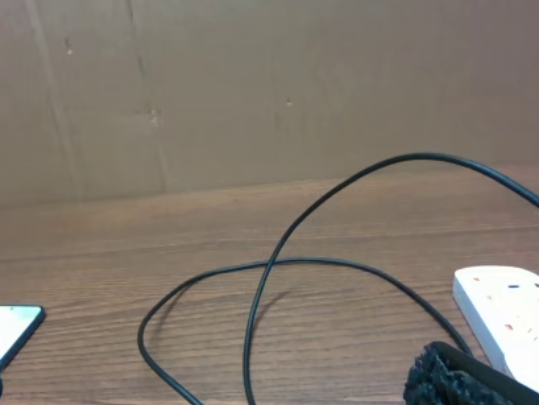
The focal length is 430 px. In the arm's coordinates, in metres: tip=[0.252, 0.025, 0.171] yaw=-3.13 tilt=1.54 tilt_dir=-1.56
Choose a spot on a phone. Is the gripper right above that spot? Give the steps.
Phone: at (4, 325)
Going straight down, the gripper lands: below the image
Offset right in the image: about -0.232 m
Offset up in the image: about 0.247 m
Image right, in the arm's axes = (cos(yaw), sin(yaw)) = (cos(-3.13), sin(-3.13)) = (-1.000, -0.012)
Image up, in the arm's axes = (-sin(yaw), cos(yaw)) = (0.012, -1.000)
Move = offset right * image right + offset up * image up = -0.232 * (-1.000, -0.012) + 0.247 * (0.012, -1.000) = (0.235, -0.244) m
Target = tip + move = (0.252, 0.025) + (0.235, -0.244) = (0.487, -0.219) m
Length of the move = sqrt(0.235^2 + (-0.244)^2) = 0.339 m
Lined up (within 0.02 m)? 0.339 >= 0.02, so no
